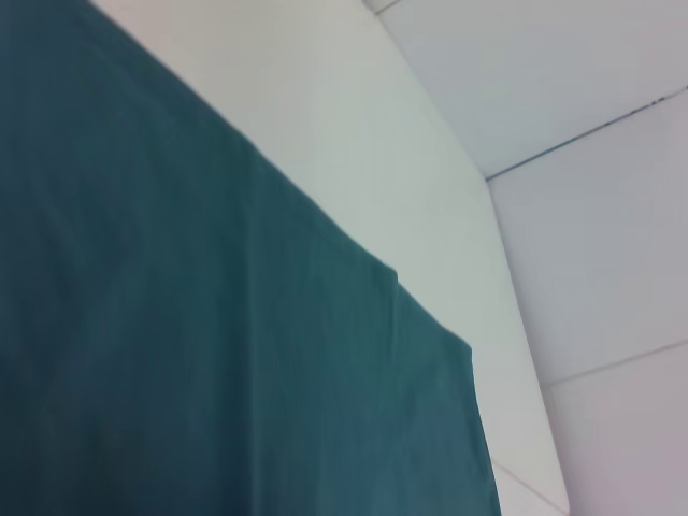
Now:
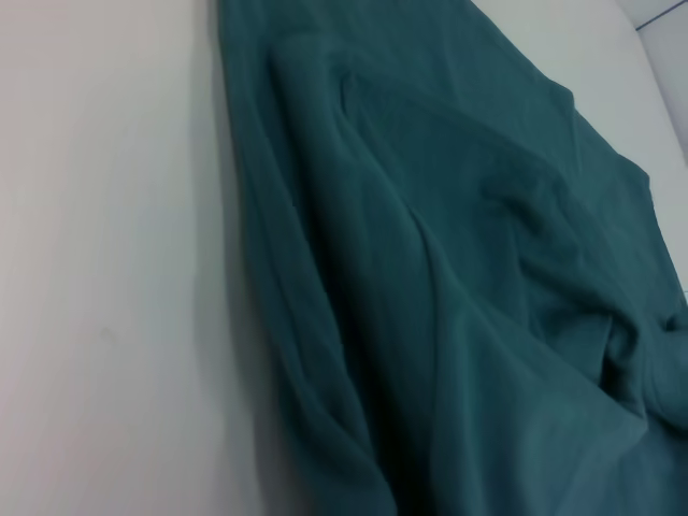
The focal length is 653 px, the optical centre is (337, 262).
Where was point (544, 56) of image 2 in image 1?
[377, 230]
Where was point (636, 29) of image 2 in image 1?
[486, 179]
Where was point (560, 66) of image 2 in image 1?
[394, 237]
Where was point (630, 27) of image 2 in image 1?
[480, 177]
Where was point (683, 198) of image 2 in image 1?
[513, 354]
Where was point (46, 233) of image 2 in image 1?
out of view
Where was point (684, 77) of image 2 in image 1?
[524, 233]
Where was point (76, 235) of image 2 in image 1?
out of view
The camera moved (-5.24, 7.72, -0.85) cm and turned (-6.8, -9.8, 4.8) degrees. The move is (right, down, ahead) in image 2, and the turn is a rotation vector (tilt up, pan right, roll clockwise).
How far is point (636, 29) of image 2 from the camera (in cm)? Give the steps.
In image 1: (486, 179)
Lens distortion: small
Without the rotation = (486, 179) rotated by (6.8, 9.8, -4.8) degrees = (603, 73)
Parallax in y = 73 − 29 = 44 px
Pixels from centre = 73 − 262 = -189 px
Depth = (focal length × move down − pixels from centre × move ahead) / parallax = (653 × 7.72 − (-189) × (-0.85)) / 44 = (5041.16 − 160.65) / 44 = 4880.51 / 44 = 110.9 cm
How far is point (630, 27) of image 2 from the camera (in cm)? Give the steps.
In image 1: (480, 177)
Lens distortion: small
Without the rotation = (480, 177) rotated by (6.8, 9.8, -4.8) degrees = (596, 72)
Parallax in y = 72 − 27 = 45 px
Pixels from centre = 72 − 262 = -190 px
Depth = (focal length × move down − pixels from centre × move ahead) / parallax = (653 × 7.72 − (-190) × (-0.85)) / 45 = (5041.16 − 161.5) / 45 = 4879.66 / 45 = 108.4 cm
